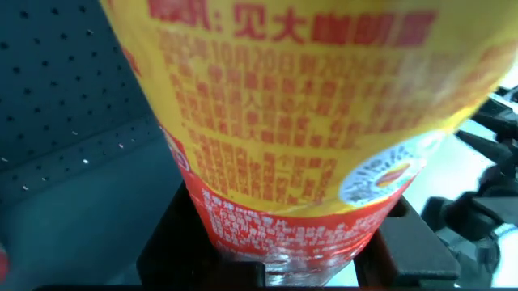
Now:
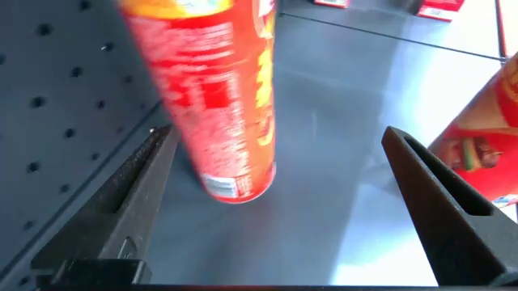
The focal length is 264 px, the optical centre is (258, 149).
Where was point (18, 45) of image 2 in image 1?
[127, 64]
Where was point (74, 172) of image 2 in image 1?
[119, 115]
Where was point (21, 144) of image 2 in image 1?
[110, 94]
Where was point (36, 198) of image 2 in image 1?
[102, 117]
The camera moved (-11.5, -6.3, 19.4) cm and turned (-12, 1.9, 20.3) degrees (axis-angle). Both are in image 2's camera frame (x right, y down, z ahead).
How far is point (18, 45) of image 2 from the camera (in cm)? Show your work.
Match in image 1: (127, 64)
Lens distortion: small
Corrected for the turn = (127, 64) rotated by (12, -1.9, -20.3) degrees = (72, 56)
Shift in x = 72 - 18 = 54 px
Pixels from centre = 72 - 258 = -186 px
Depth = (focal length * move right - pixels from centre * move ahead) / shift = (264 * (-11.5) - (-186) * 19.4) / 54 = (-3036 - (-3608.4)) / 54 = 572.4 / 54 = 10.6 cm
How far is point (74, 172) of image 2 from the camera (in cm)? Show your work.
Match in image 1: (119, 115)
Lens distortion: small
Corrected for the turn = (119, 115) rotated by (12, -1.9, -20.3) degrees = (90, 112)
Shift in y = 112 - 172 = -60 px
Pixels from centre = 112 - 149 = -37 px
Depth = (focal length * move down - pixels from centre * move ahead) / shift = (264 * (-6.3) - (-37) * 19.4) / (-60) = (-1663.2 - (-717.8)) / (-60) = -945.4 / (-60) = 15.8 cm
